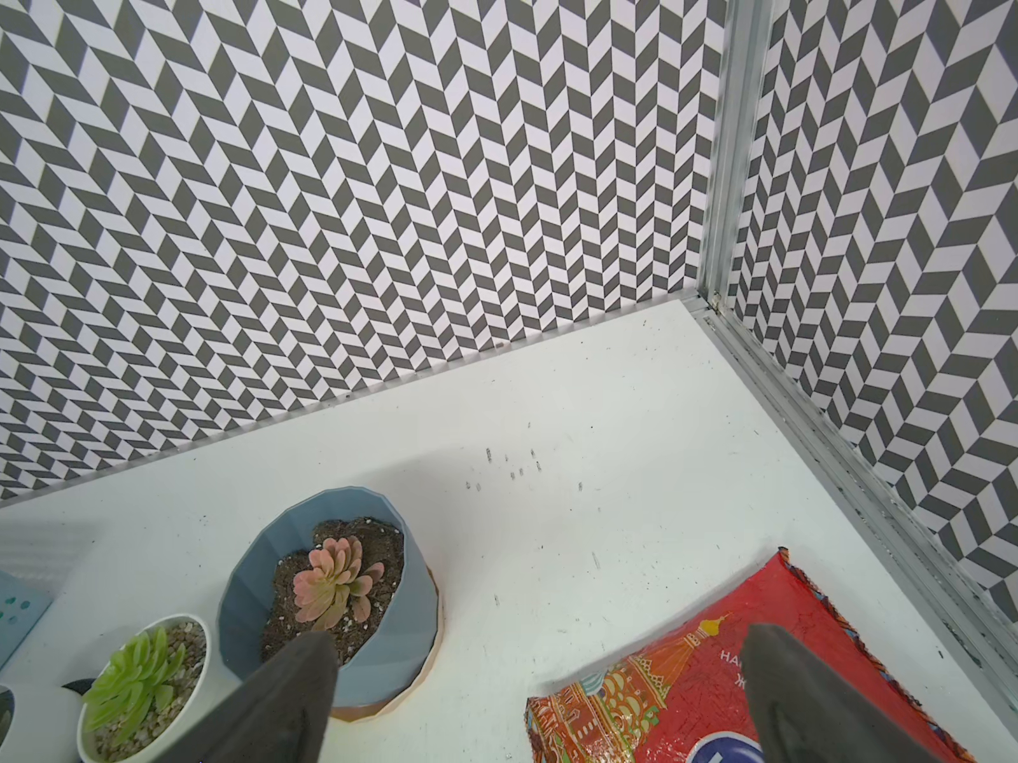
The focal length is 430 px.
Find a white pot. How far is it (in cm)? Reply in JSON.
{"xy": [41, 732], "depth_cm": 34.3}
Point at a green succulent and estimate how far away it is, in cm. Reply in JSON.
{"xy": [130, 687], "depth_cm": 29.1}
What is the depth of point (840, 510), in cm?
37.8
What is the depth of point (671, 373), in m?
0.52
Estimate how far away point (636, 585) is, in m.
0.37
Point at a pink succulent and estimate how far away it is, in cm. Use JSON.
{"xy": [334, 578], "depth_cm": 29.7}
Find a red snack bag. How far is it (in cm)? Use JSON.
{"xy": [665, 708], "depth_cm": 28.0}
